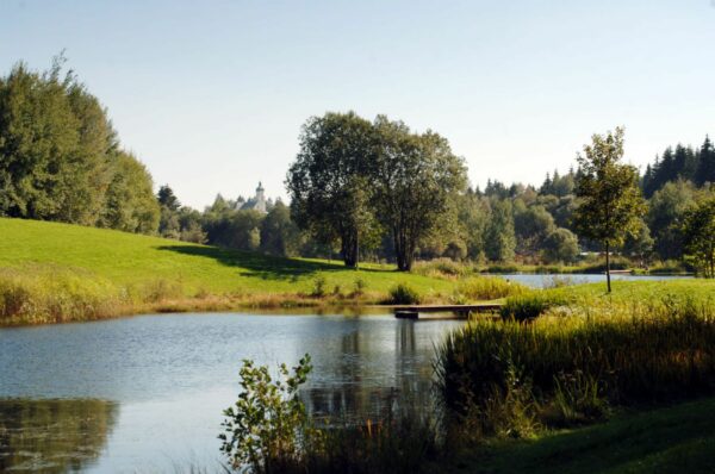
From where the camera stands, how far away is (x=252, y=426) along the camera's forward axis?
12.0 meters

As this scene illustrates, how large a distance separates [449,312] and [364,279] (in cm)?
2110

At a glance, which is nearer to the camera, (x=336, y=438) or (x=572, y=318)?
(x=336, y=438)

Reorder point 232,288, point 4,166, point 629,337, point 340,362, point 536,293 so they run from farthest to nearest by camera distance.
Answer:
point 4,166 → point 232,288 → point 536,293 → point 340,362 → point 629,337

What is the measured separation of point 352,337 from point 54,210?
55.1 meters

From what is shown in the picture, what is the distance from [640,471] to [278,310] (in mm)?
42174

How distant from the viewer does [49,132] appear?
73.8 meters

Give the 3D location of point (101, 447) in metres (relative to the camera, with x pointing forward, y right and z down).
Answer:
(15.01, -5.55, 4.57)

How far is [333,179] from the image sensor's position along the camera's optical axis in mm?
77062

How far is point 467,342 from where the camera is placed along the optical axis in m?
19.1

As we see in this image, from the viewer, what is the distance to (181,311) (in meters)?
48.5

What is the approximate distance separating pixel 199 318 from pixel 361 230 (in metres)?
33.6

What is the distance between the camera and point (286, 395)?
62.3 ft

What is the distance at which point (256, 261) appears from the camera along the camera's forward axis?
236ft

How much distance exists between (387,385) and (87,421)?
8.54 metres

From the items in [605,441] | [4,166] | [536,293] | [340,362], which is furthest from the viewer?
[4,166]

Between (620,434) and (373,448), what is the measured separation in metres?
4.34

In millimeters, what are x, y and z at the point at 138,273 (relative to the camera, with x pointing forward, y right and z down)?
(58531, -18511, 3077)

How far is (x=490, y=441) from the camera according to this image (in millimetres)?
13648

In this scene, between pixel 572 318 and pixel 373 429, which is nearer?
pixel 373 429

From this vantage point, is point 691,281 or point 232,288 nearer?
point 691,281

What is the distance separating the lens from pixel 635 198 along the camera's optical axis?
3966cm

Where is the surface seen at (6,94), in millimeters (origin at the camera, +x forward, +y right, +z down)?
(71500, -36291, -14726)
